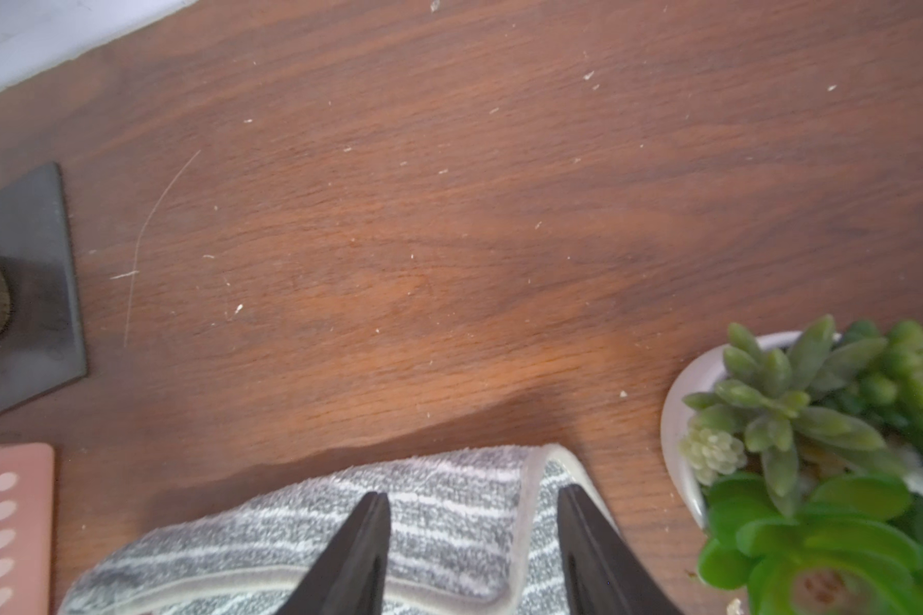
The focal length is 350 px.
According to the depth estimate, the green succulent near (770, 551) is 9cm from the camera.
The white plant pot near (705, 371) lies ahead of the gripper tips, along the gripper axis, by 4cm.
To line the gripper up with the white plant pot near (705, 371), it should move 9cm to the right and 1cm up.
